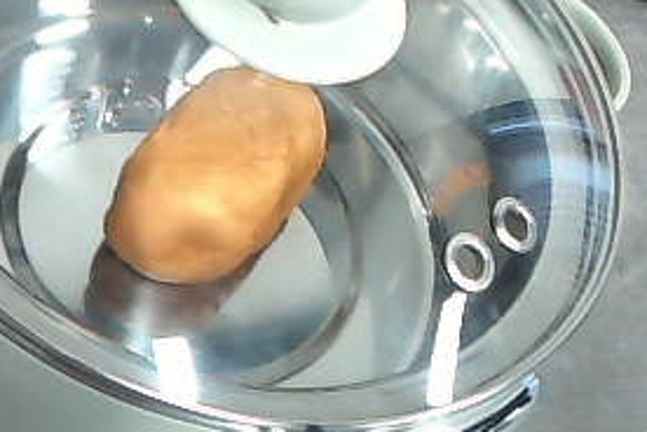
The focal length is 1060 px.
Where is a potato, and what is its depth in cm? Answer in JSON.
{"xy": [216, 179], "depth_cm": 33.6}
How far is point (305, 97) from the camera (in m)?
0.373
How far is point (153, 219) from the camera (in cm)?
33.7
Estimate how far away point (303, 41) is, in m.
0.283
